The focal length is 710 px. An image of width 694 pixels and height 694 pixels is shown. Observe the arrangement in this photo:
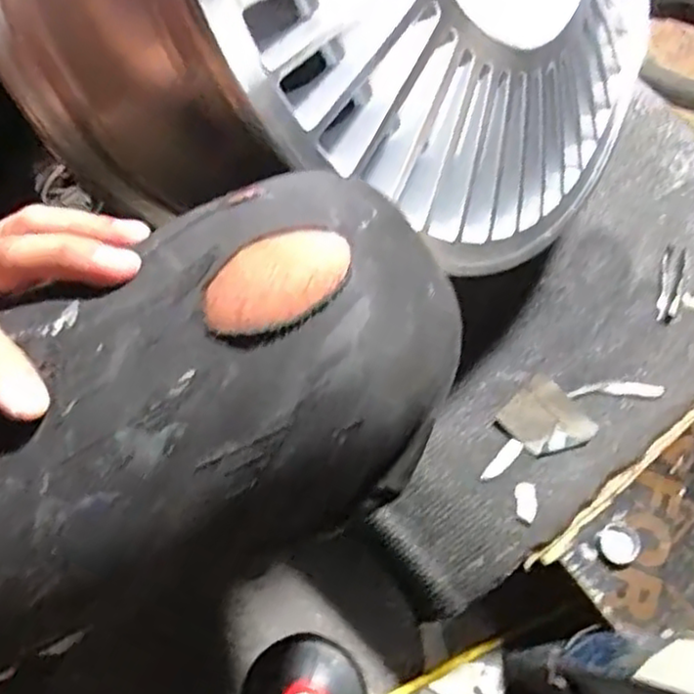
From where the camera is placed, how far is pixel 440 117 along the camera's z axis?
380mm

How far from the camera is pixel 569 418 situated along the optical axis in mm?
576

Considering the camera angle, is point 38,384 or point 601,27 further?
point 601,27

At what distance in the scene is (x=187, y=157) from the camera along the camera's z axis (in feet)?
1.34

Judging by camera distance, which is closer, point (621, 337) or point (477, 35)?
point (477, 35)

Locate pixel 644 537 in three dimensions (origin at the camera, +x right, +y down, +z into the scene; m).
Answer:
(0.233, 0.149, 0.558)

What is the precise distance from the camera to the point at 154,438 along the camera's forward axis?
0.24 meters

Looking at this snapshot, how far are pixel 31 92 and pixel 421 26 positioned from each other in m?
0.23

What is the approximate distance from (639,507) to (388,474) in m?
0.37

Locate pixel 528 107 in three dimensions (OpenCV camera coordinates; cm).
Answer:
(10.9, -14.4, 42.7)

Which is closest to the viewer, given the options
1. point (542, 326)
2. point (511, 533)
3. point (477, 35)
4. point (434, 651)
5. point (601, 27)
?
point (477, 35)

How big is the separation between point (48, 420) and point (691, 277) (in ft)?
1.87

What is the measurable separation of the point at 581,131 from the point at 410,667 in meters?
0.52

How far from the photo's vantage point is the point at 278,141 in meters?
0.30

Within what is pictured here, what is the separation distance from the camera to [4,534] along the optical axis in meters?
0.25

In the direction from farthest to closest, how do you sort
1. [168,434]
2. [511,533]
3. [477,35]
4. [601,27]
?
[511,533] > [601,27] > [477,35] > [168,434]

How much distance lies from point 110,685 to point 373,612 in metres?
0.27

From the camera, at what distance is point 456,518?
0.56 meters

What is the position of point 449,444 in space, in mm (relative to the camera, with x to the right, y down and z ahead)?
(83, 79, 578)

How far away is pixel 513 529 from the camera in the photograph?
21.63 inches

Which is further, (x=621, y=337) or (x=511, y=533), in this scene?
(x=621, y=337)

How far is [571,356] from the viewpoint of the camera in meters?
0.60

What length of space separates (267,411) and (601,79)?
40.5cm
